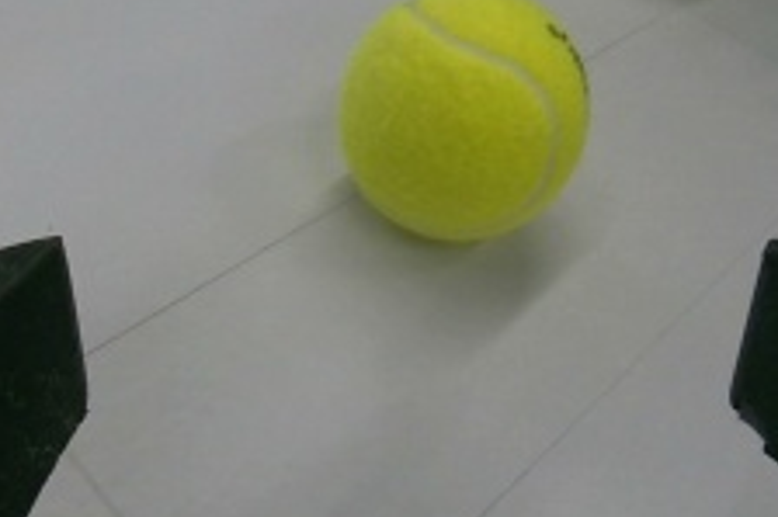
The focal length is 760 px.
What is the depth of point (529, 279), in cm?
21.8
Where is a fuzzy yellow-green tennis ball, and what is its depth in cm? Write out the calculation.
Location: (467, 74)
Edge pixels: (342, 112), (585, 112)
Apparent size = 585 - 342 = 243 px
Actual size ≈ 6.0 cm
Depth = focal length * actual size / apparent size = 760 * 6.0 / 243 = 18.8 cm
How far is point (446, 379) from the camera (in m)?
0.193
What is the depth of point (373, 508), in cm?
17.0
